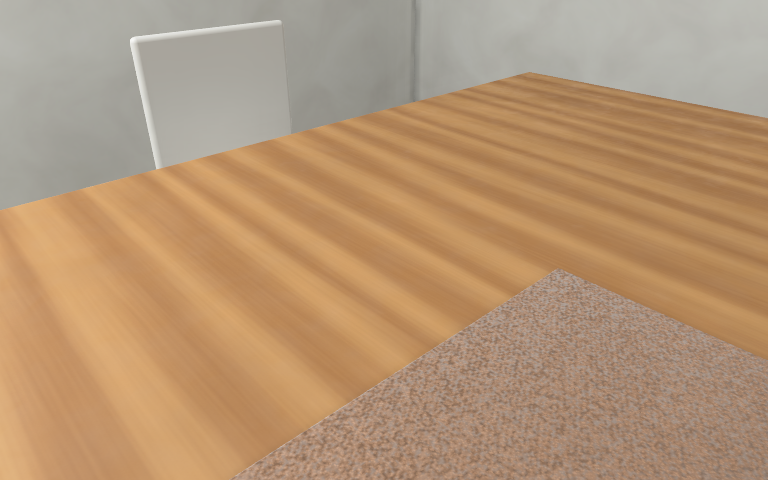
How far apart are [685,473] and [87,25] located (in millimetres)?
2477

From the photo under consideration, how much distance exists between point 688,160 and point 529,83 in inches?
23.37

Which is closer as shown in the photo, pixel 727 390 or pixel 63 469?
pixel 63 469

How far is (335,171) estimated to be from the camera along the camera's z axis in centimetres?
97.5

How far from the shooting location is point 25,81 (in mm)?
2142

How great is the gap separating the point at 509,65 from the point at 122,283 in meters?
2.690

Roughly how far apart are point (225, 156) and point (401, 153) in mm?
323

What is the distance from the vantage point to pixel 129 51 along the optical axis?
2353 mm

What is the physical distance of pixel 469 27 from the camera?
3093mm

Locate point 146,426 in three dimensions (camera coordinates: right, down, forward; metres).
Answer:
(-0.200, 0.157, 0.478)

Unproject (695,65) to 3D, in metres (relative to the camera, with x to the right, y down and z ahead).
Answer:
(1.277, -0.715, 2.327)

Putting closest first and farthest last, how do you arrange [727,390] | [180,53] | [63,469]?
[63,469]
[727,390]
[180,53]

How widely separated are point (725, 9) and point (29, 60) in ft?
8.700

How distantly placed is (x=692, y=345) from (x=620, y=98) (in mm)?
977

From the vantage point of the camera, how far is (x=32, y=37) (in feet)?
6.914

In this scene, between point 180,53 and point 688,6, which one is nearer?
point 180,53

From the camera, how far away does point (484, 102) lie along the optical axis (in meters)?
1.355

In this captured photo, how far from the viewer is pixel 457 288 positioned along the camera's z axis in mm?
658

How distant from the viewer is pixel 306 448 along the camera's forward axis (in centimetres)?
44.9

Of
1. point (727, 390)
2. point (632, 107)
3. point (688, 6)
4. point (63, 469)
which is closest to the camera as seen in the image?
point (63, 469)

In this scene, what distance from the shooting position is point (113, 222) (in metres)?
0.809

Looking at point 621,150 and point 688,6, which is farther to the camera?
point 688,6

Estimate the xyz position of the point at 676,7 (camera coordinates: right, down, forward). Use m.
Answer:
(1.190, -0.946, 2.309)
